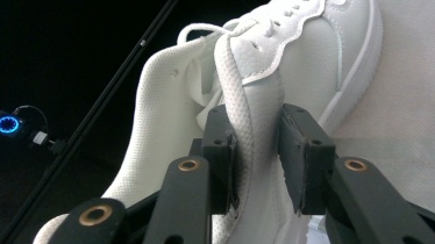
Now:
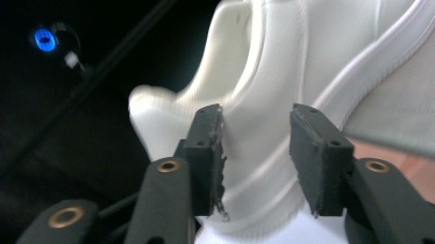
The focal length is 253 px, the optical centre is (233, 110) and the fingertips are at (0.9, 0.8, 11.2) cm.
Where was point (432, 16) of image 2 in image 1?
[378, 48]
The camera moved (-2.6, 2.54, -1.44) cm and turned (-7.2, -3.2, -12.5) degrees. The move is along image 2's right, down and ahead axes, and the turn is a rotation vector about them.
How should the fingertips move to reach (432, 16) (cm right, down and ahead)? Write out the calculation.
Match in image 1: (378, 48)
Lens distortion: small
Corrected for the turn = (378, 48) rotated by (7.2, 3.2, 12.5) degrees = (417, 48)
Parallax in y = 48 - 16 = 32 px
Pixels from centre = 48 - 110 = -62 px
Depth = (focal length * move down - pixels from centre * move ahead) / parallax = (253 * 2.54 - (-62) * (-1.44)) / 32 = (642.62 - 89.28) / 32 = 553.34 / 32 = 17.3 cm
Right of the camera = (x - centre x) * depth / focal length = (432 - 233) * 17.3 / 253 = 13.6 cm
Down from the camera = (y - centre y) * depth / focal length = (16 - 110) * 17.3 / 253 = -6.4 cm
From the fingertips = (right, down, depth) - fingertips = (13.6, -6.4, 17.3) - (0.9, 0.8, 11.2) = (12.7, -7.2, 6.1) cm
Would the fingertips close on that exact spot? no
